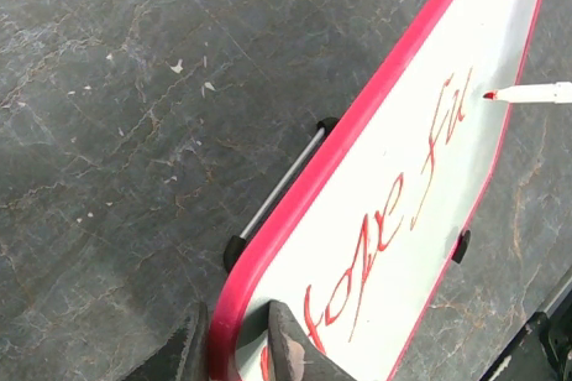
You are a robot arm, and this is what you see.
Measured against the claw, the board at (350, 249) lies right.
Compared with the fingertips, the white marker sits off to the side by 15.7 centimetres right.
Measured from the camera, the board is 18.8 centimetres away.
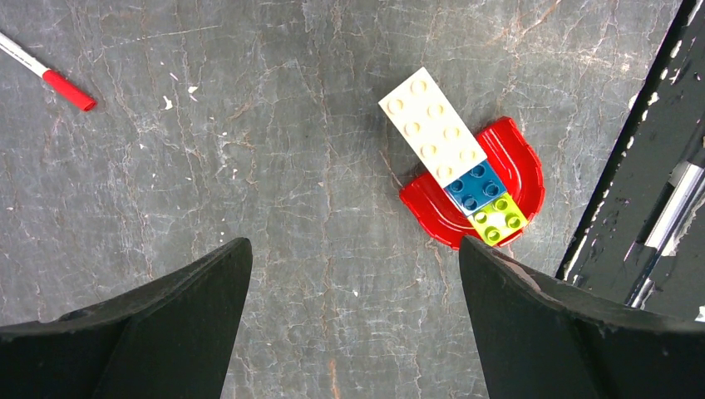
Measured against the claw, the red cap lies left.
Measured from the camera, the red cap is 28.8 centimetres away.
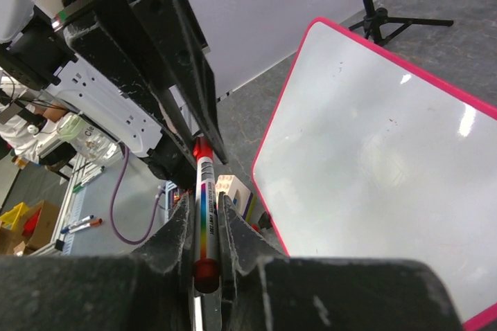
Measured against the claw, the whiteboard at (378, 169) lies right.
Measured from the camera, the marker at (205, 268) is 10.5 centimetres away.
